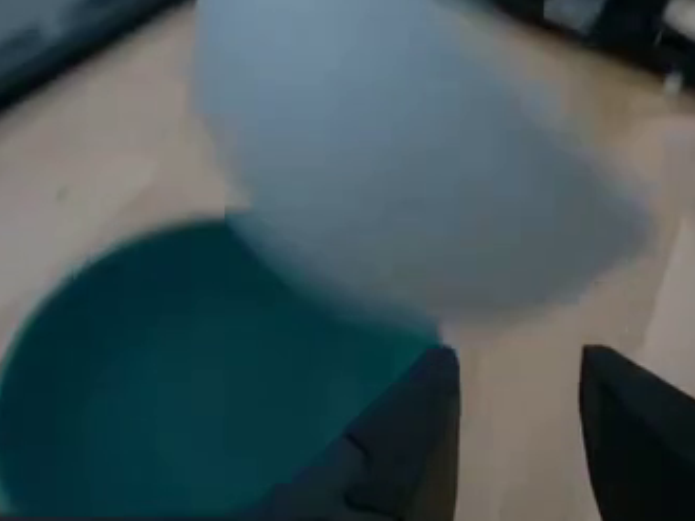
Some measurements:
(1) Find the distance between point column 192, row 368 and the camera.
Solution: 0.283 metres
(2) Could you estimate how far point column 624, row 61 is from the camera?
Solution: 0.634 metres
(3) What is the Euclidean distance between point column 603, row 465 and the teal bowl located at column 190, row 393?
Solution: 0.214 metres
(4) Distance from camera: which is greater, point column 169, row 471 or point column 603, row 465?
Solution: point column 169, row 471
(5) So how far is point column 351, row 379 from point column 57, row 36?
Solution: 0.426 metres
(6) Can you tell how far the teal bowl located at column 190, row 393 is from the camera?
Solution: 0.280 metres
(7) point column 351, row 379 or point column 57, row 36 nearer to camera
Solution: point column 351, row 379
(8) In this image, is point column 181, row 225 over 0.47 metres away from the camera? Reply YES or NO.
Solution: NO
